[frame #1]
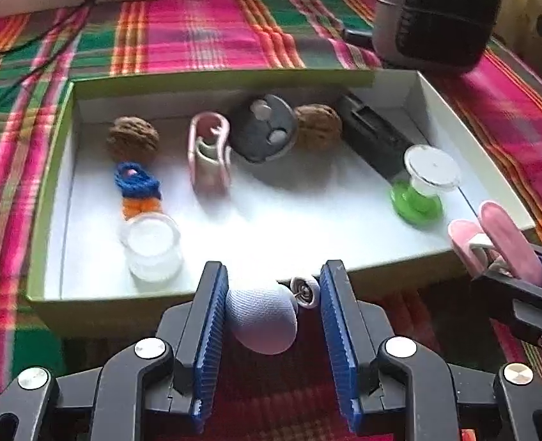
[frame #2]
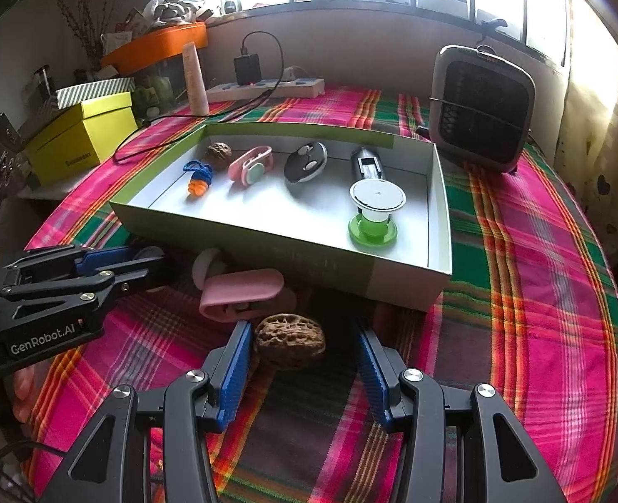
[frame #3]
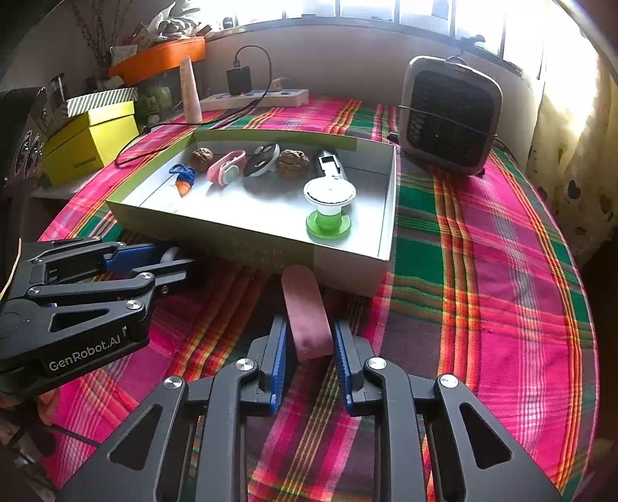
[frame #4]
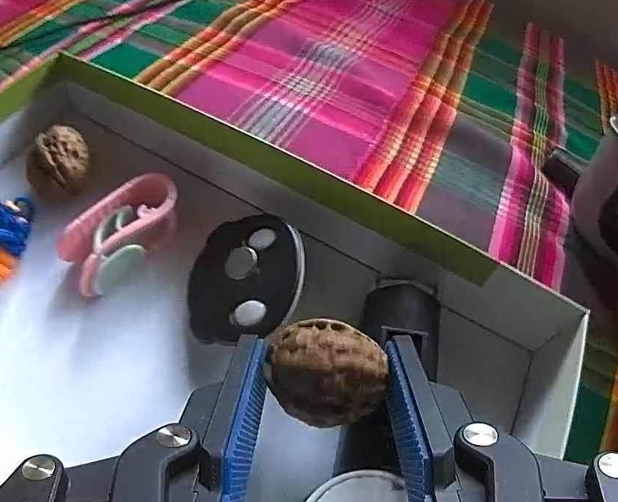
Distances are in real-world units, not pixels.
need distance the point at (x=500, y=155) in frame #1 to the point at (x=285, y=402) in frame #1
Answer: about 24.6 cm
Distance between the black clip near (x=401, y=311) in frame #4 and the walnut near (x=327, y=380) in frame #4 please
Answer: about 4.4 cm
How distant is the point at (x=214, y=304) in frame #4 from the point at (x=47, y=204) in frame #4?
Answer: about 9.0 cm
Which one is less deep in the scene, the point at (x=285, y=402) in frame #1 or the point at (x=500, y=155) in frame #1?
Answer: the point at (x=285, y=402) in frame #1
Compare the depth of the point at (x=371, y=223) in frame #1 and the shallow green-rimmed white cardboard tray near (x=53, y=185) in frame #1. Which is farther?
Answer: the point at (x=371, y=223) in frame #1
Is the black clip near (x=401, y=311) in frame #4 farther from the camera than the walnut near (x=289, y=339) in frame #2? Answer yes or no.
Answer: yes
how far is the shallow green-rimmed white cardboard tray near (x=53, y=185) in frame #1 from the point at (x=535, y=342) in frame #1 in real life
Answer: about 21.0 cm
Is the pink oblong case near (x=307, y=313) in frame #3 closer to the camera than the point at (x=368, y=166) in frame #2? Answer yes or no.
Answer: yes
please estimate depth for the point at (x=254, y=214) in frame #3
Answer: about 18.6 cm
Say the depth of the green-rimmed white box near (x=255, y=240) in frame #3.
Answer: about 12.8 cm
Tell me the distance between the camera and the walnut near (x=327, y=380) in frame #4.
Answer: about 10.3 cm
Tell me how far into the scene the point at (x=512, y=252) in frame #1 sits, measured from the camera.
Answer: about 12.6 cm
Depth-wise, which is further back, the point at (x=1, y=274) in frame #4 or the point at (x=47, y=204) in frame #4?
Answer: the point at (x=47, y=204) in frame #4
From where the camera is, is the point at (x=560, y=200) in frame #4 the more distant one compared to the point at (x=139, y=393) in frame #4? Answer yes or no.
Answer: yes
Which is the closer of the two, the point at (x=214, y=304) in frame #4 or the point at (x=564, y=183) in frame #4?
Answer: the point at (x=214, y=304) in frame #4
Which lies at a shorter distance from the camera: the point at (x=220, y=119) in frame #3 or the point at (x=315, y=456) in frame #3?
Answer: the point at (x=315, y=456) in frame #3
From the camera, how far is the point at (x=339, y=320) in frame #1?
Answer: about 9.3 cm
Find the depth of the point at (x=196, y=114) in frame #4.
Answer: about 16.0 cm
